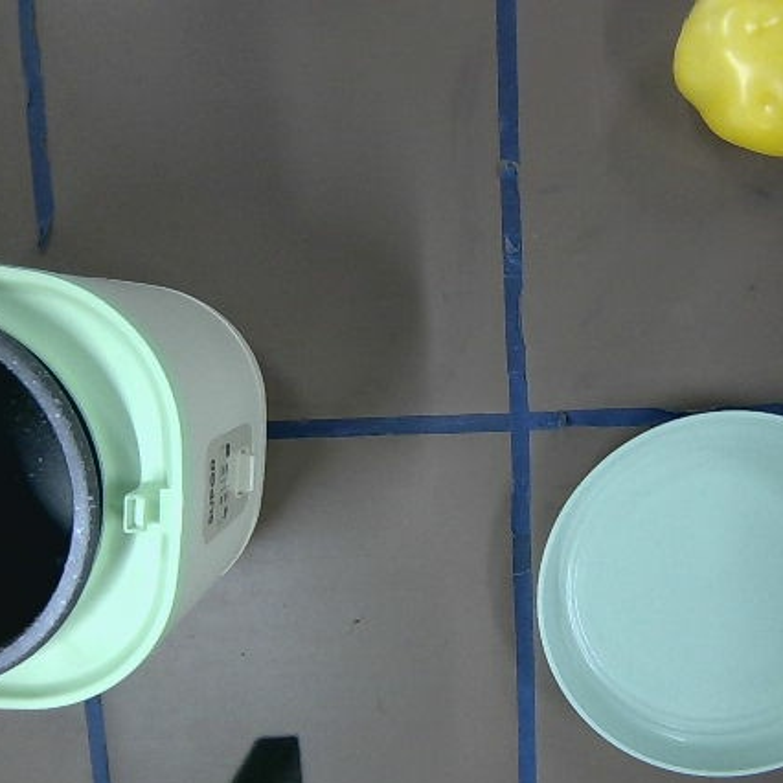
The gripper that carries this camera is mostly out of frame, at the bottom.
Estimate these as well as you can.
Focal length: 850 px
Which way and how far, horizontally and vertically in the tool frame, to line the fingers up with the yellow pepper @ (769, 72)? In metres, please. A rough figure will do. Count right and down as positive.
[0.11, -0.20]

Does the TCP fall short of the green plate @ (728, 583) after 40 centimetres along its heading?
nope

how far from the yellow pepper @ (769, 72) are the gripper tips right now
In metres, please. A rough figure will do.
0.34

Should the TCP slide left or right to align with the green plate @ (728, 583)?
right

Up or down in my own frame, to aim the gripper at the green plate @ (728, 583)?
down

